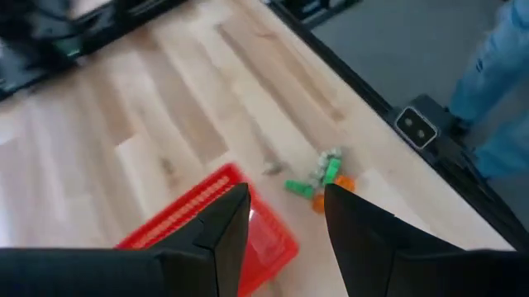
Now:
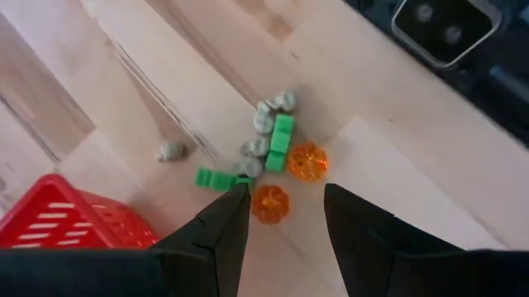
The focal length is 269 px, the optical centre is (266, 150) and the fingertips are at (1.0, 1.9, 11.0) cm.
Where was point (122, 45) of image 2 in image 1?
[250, 112]
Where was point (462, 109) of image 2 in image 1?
[429, 172]
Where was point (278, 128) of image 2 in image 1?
[331, 165]
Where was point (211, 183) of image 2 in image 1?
[293, 188]
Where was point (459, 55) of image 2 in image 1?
[424, 144]
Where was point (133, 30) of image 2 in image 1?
[258, 105]
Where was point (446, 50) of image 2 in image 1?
[419, 141]
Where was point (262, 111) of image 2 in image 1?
[323, 156]
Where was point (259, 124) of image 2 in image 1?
[321, 163]
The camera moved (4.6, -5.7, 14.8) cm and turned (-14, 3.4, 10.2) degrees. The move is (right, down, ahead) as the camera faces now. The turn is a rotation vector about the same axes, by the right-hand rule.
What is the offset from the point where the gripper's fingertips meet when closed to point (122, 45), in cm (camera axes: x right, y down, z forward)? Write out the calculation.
Same point in image 1: (250, 112)
Lens distortion: small
Without the rotation = (250, 112) rotated by (14, -3.4, -10.2) degrees = (219, 46)
Parallax in x = 219 − 122 = 97 px
Pixels from centre = 219 − 266 = -47 px
Depth = (focal length × move right − pixels from centre × move ahead) ÷ parallax = (269 × 4.6 − (-47) × 14.8) ÷ 97 = (1237.4 − (-695.6)) ÷ 97 = 1933 ÷ 97 = 19.9 cm
Right of the camera = (x − centre x) × depth ÷ focal length = (122 − 266) × 19.9 ÷ 269 = -10.7 cm
Down from the camera = (y − centre y) × depth ÷ focal length = (45 − 150) × 19.9 ÷ 269 = -7.8 cm
Offset = (right, down, depth) − fingertips = (-10.7, -7.8, 19.9) − (1.0, 1.9, 11.0) = (-11.7, -9.7, 8.9) cm
Between the fingers? no
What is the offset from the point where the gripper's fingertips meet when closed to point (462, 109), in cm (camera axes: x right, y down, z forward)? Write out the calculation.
Same point in image 1: (429, 172)
Lens distortion: small
Without the rotation = (429, 172) rotated by (14, -3.4, -10.2) degrees = (407, 79)
Parallax in x = 407 − 462 = -55 px
Pixels from centre = 407 − 266 = 141 px
Depth = (focal length × move right − pixels from centre × move ahead) ÷ parallax = (269 × 4.6 − 141 × 14.8) ÷ (-55) = (1237.4 − 2086.8) ÷ (-55) = -849.4 ÷ (-55) = 15.4 cm
Right of the camera ≈ 11.4 cm
Down from the camera ≈ -2.4 cm
Offset = (right, down, depth) − fingertips = (11.4, -2.4, 15.4) − (1.0, 1.9, 11.0) = (10.4, -4.3, 4.4) cm
Between the fingers? no
